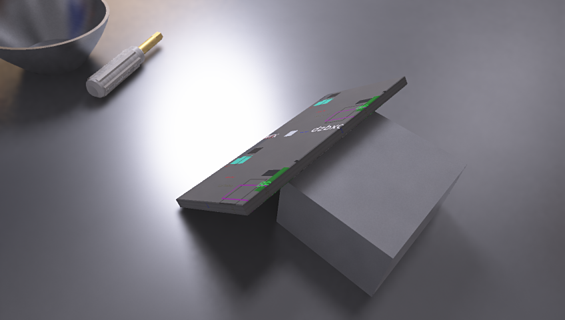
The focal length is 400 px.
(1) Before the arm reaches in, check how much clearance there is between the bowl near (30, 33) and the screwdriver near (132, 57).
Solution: Approximately 0.7 inches
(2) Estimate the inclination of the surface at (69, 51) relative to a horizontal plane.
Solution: Approximately 60°
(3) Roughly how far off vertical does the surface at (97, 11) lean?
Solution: Approximately 30°
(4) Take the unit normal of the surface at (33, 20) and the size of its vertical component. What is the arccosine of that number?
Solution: Approximately 54°
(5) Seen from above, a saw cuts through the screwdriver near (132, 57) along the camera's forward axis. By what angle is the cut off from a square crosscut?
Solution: Approximately 70°
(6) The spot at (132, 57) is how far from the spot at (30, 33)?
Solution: Approximately 4.1 inches
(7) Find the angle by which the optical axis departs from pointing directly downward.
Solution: Approximately 44°
